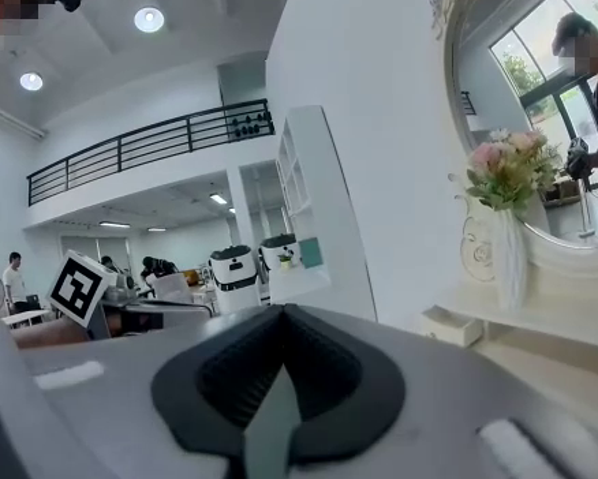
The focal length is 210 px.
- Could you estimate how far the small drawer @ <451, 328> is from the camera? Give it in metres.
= 0.4
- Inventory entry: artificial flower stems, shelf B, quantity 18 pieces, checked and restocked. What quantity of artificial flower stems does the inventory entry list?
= 18 pieces
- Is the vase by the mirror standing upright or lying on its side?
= The vase is standing upright.
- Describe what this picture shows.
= A gripper's view of a bright, white-walled room with a railed upper level, white machines and people in the background, and a vase of flowers by an ornate mirror on the right.
